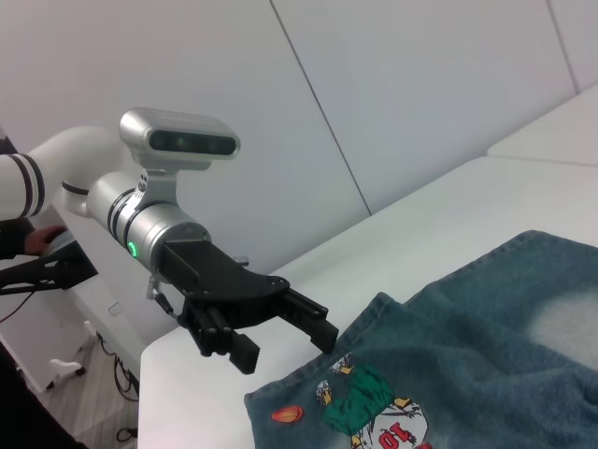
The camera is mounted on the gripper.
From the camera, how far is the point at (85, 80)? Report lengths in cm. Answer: Around 73.5cm
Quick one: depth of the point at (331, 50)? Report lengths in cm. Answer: Around 80.7cm
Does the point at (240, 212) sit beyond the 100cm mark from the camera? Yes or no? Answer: No
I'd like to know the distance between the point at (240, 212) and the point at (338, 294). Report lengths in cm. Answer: Around 23.4cm
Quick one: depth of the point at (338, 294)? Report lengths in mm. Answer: Around 670mm
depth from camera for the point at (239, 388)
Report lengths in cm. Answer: Around 57.7cm
